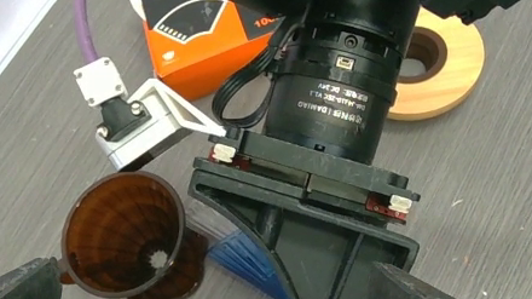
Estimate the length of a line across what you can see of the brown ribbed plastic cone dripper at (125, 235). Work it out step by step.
Actual size ≈ 12.1 cm
Endpoints: (68, 218), (204, 259)
Size in pixels = sqrt((204 - 68)^2 + (259 - 218)^2) = 142 px
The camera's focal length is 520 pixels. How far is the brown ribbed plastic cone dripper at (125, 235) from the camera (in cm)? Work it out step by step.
Distance = focal length * actual size / size in pixels = 520 * 12.1 / 142 = 44.3 cm
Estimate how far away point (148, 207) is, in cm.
45.3
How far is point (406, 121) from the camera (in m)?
0.470
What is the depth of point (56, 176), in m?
0.555
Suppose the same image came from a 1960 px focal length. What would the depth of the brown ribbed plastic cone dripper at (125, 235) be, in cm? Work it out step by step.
Distance = focal length * actual size / size in pixels = 1960 * 12.1 / 142 = 167.0 cm
